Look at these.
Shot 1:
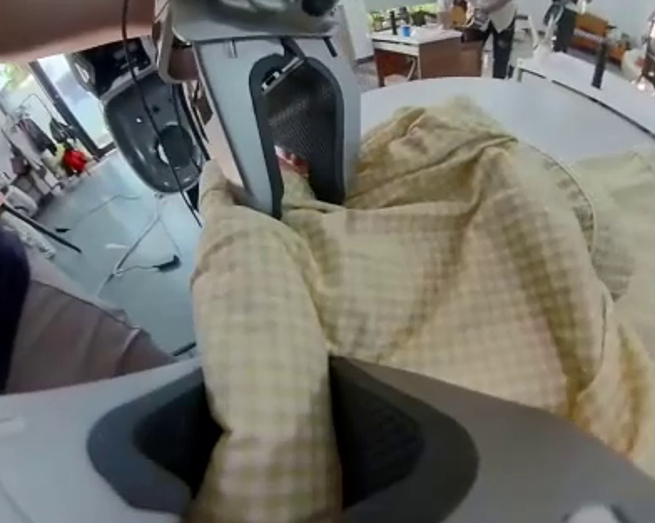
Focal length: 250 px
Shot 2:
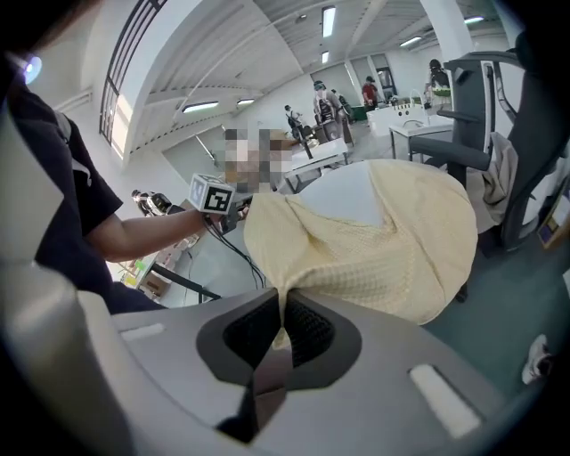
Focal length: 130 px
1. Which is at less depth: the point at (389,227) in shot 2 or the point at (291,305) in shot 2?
Between the point at (389,227) in shot 2 and the point at (291,305) in shot 2, the one that comes first in depth is the point at (291,305) in shot 2.
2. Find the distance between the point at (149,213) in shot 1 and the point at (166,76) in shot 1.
The estimated distance from the point at (166,76) in shot 1 to the point at (149,213) in shot 1 is 186.3 cm.
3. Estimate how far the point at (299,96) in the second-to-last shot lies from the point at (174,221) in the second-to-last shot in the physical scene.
The segment joining the point at (174,221) in the second-to-last shot and the point at (299,96) in the second-to-last shot has a length of 158.7 cm.
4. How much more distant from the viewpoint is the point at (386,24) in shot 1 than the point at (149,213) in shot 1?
The difference in camera distance, the point at (386,24) in shot 1 minus the point at (149,213) in shot 1, is 145.4 cm.
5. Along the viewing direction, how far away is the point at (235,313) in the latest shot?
The distance between the lens and the point at (235,313) in the latest shot is 6.4 cm.
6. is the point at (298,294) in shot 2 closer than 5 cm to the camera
Nope
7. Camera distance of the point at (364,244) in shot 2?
The point at (364,244) in shot 2 appears at a camera distance of 23.1 cm.
